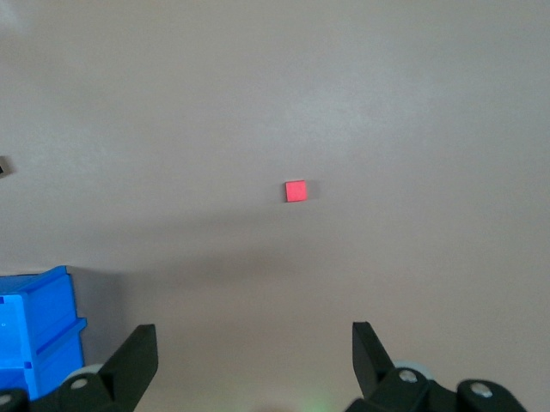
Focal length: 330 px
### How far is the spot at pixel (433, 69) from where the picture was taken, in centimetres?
About 59.7 cm

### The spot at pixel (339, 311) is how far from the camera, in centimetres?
About 67.5 cm

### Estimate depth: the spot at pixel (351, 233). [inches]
About 25.6 in

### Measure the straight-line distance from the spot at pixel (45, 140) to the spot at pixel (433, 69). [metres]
About 0.749 m

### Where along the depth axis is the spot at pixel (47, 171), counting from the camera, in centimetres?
About 65.5 cm

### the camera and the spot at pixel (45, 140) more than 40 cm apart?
Yep

